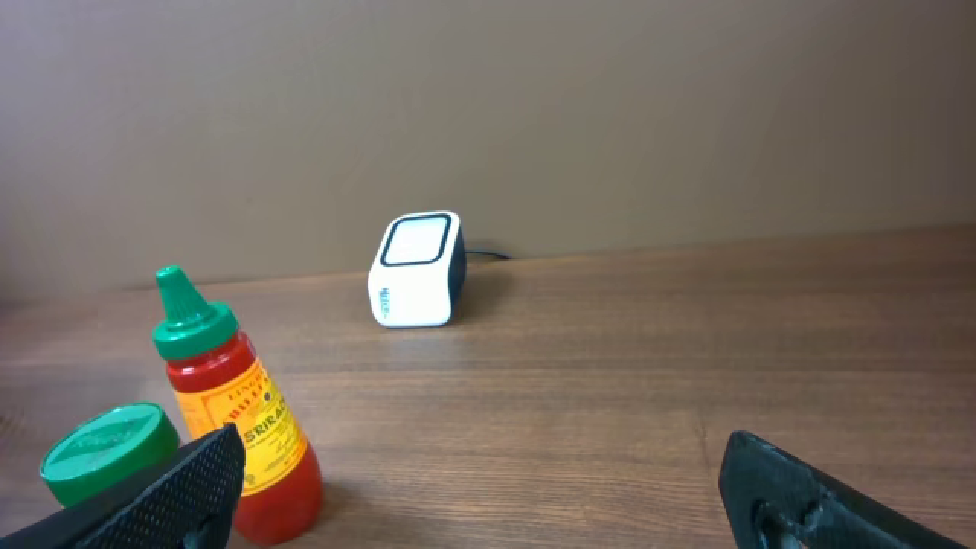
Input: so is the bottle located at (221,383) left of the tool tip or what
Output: yes
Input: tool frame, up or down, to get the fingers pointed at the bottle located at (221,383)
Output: down
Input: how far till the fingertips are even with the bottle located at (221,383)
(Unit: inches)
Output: 5.6
